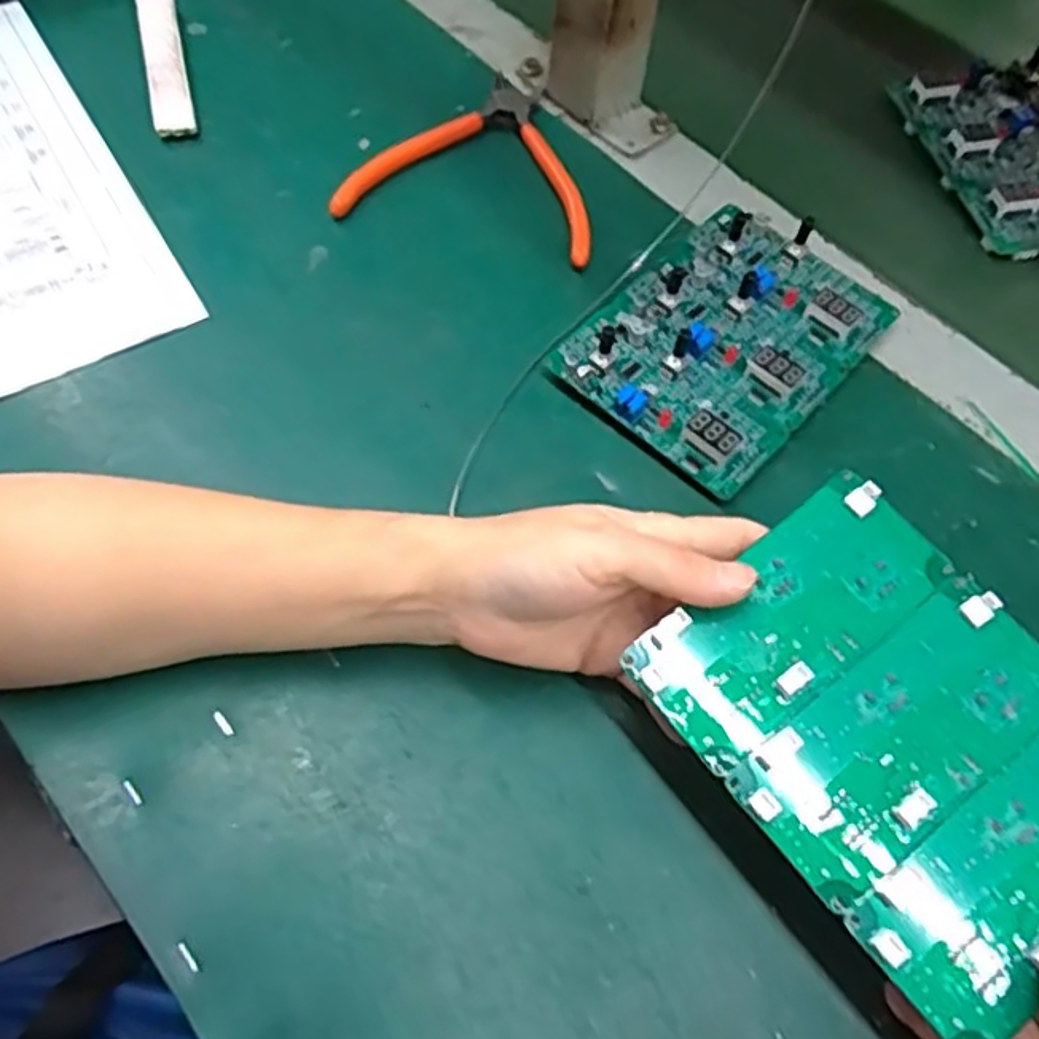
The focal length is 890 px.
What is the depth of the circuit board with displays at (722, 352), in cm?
41.6
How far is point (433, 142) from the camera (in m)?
0.47
